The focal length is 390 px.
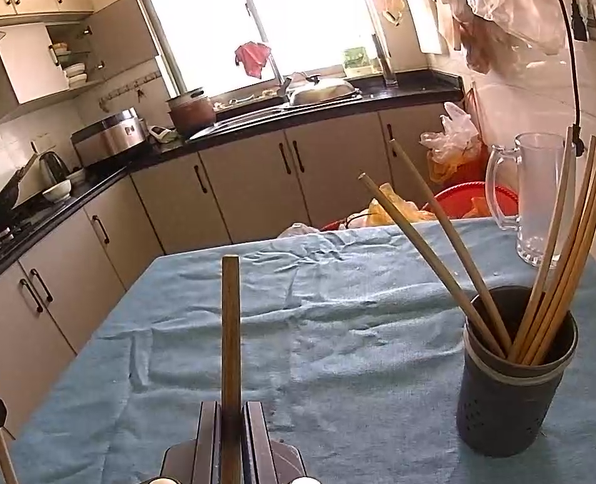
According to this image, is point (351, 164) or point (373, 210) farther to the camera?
point (351, 164)

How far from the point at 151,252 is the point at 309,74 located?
47.94 inches

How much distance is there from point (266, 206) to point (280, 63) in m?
0.870

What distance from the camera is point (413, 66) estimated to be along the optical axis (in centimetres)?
170.6

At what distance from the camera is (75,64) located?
1746mm

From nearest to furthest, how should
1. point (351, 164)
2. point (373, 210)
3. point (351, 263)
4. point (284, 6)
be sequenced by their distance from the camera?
point (351, 263)
point (373, 210)
point (351, 164)
point (284, 6)

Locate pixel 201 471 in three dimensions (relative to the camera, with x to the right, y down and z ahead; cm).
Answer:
(-2.1, 5.3, 7.5)

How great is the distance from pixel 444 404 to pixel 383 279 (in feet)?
0.658

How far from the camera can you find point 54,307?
106.5 centimetres

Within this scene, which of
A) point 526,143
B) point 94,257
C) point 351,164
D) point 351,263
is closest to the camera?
point 526,143

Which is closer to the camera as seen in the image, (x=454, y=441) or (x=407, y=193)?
(x=454, y=441)

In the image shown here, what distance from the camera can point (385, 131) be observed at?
4.594 ft

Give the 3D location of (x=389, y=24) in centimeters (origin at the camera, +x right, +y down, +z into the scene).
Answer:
(48.4, -106.6, 162.0)

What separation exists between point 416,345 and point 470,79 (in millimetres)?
1131

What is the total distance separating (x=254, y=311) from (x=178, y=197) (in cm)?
129.9

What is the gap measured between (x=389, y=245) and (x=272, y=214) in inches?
44.21

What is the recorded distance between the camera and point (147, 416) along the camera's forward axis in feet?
1.089

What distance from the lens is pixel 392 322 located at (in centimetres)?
39.1

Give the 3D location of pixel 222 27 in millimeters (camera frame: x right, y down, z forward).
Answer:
(-347, -1199, 1858)

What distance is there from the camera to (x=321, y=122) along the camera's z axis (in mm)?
1428

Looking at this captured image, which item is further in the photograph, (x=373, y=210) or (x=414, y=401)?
(x=373, y=210)

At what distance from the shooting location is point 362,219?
36.45 inches

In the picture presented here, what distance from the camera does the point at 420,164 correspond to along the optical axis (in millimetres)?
1426
